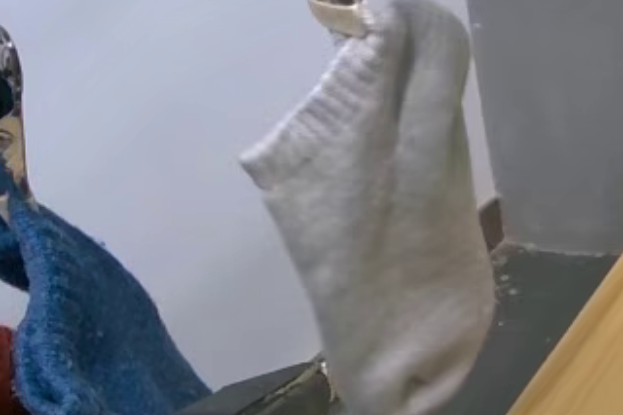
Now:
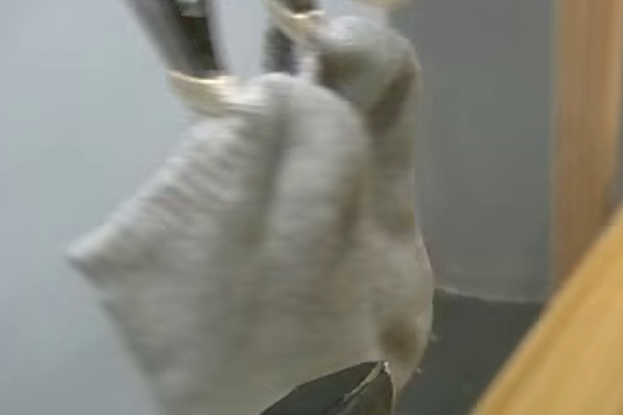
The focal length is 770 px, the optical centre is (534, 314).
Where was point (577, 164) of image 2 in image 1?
out of view
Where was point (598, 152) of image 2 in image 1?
out of view
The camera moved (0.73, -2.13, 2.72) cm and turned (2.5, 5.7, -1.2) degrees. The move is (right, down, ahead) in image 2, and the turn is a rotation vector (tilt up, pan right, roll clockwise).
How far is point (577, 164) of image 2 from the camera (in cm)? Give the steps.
In image 1: out of view, so can't triangulate
Depth by eye: about 53.2 cm
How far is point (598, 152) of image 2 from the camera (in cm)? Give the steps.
In image 1: out of view, so can't triangulate
Depth by eye: about 52.4 cm
